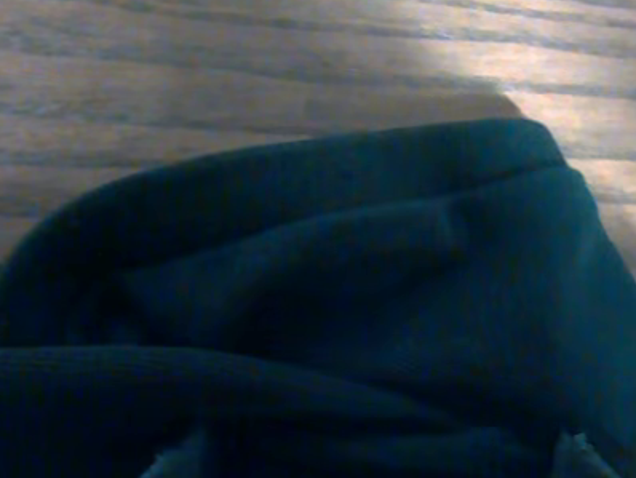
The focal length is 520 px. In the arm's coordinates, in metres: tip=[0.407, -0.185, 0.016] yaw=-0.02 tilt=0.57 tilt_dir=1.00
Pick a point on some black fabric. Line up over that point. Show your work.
Black fabric: at (347, 299)
Going straight down, the gripper lands at: (352, 425)
Gap right in the image ≈ 0.002 m
Gap up in the image ≈ 0.024 m
Image right, in the arm's axes = (cos(yaw), sin(yaw)) = (cos(-0.02), sin(-0.02)) = (1.000, -0.020)
Image up, in the arm's axes = (-sin(yaw), cos(yaw)) = (0.020, 1.000)
Move = gap right × image right + gap up × image up = 0.002 × (1.000, -0.020) + 0.024 × (0.020, 1.000) = (0.002, 0.024) m
Goal = tip + move = (0.407, -0.185) + (0.002, 0.024) = (0.409, -0.161) m
Distance to move = √(0.002² + 0.024²) = 0.024 m
Lined up before the move (within 0.02 m)? 0.024 ≥ 0.02, so no
